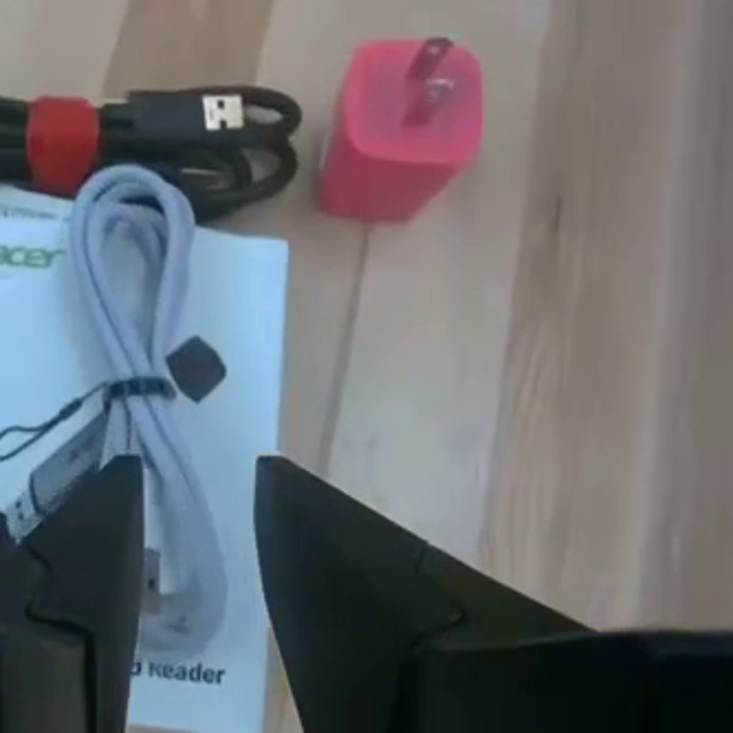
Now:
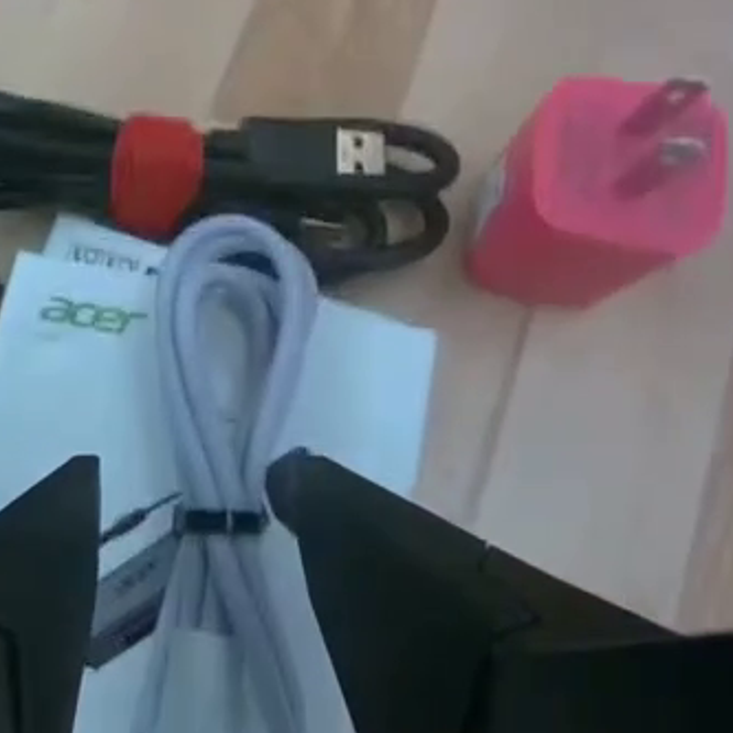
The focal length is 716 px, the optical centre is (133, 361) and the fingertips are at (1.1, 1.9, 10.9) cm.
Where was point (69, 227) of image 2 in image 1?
out of view
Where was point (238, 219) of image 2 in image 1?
[129, 169]
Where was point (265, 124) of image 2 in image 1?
[146, 96]
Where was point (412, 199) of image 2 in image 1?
[268, 145]
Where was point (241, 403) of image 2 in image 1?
[144, 305]
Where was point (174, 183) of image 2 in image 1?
[79, 151]
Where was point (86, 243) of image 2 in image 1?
[12, 203]
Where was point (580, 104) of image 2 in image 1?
[376, 62]
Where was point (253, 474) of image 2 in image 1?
[157, 355]
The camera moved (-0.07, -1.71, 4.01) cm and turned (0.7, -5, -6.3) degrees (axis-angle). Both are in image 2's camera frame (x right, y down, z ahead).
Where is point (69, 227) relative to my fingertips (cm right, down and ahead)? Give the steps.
Match in image 1: out of view, so can't triangulate
Estimated depth ≈ 16.7 cm
Right of the camera = (x - centre x) × depth / focal length = (69 - 133) × 16.7 / 716 = -1.5 cm
Down from the camera = (y - centre y) × depth / focal length = (227 - 361) × 16.7 / 716 = -3.1 cm
From the fingertips = (right, down, depth) - fingertips = (-1.5, -3.1, 16.7) - (1.1, 1.9, 10.9) = (-2.6, -5.0, 5.8) cm
If I closed now, would that point be between the fingertips? no
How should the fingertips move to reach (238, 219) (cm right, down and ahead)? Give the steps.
Match in image 1: (129, 169)
Lens distortion: small
With the camera's turn undone = (129, 169) rotated by (-0.7, 5, 6.3) degrees = (212, 182)
Parallax in y = 182 - 219 = -37 px
Pixels from centre = 182 - 361 = -179 px
Depth = (focal length × move down - pixels from centre × move ahead) / parallax = (716 × (-1.71) - (-179) × 4.01) / (-37) = (-1224.36 - (-717.79)) / (-37) = -506.57 / (-37) = 13.7 cm
Right of the camera = (x - centre x) × depth / focal length = (238 - 133) × 13.7 / 716 = 2.0 cm
Down from the camera = (y - centre y) × depth / focal length = (219 - 361) × 13.7 / 716 = -2.7 cm
From the fingertips = (right, down, depth) - fingertips = (2.0, -2.7, 13.7) - (1.1, 1.9, 10.9) = (0.9, -4.6, 2.8) cm
If I closed now, would that point be between the fingertips? no
